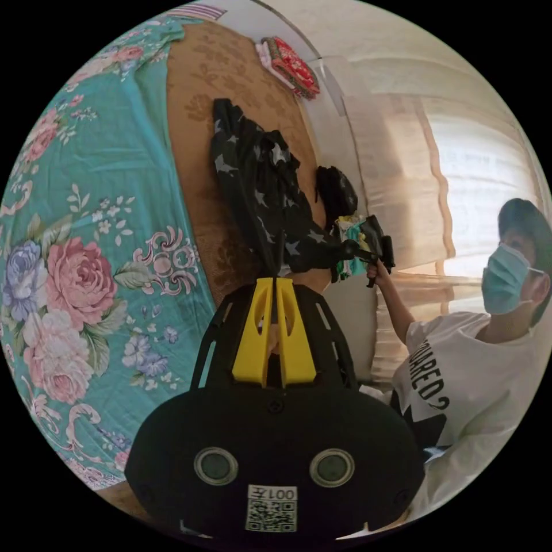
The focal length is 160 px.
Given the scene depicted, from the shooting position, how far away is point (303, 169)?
29.96 inches

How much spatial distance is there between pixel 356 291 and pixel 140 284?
5.050 feet

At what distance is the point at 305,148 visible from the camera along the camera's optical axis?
803 mm

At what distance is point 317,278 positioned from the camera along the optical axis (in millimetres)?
822

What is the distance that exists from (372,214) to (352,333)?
1198 millimetres

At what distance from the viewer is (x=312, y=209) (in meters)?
0.810

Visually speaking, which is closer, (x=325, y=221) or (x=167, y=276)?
(x=167, y=276)

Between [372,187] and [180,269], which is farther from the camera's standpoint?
[372,187]

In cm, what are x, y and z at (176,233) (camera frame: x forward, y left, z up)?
(27.1, 19.8, 9.3)

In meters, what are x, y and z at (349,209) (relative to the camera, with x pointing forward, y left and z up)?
(0.941, -0.466, 0.475)

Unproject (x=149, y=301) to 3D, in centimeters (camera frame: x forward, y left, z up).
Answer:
(22.6, 22.1, -3.4)

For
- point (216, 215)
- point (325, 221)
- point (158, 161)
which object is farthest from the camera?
point (325, 221)

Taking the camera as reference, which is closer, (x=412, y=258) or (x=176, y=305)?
(x=176, y=305)

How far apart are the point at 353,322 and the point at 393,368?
75.2 cm

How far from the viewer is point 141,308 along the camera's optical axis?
8.39 inches

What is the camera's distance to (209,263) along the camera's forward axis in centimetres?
33.6

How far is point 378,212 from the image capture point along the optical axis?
1012mm

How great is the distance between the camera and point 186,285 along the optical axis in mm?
287

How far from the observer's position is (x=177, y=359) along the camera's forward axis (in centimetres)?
25.3

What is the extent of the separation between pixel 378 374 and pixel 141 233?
221.6 centimetres

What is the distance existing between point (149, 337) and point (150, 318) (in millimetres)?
35

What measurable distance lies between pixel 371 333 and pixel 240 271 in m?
1.609

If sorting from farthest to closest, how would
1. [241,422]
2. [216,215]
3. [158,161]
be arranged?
[216,215] > [158,161] > [241,422]
